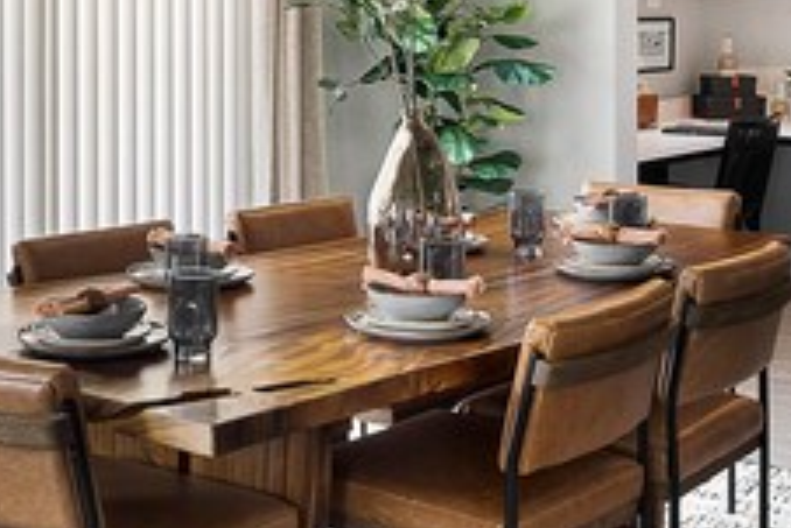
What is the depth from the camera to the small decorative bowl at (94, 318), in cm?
285.4
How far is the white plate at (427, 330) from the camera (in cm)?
305.3
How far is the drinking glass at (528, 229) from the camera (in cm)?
393.7
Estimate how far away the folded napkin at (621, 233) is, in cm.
371.7
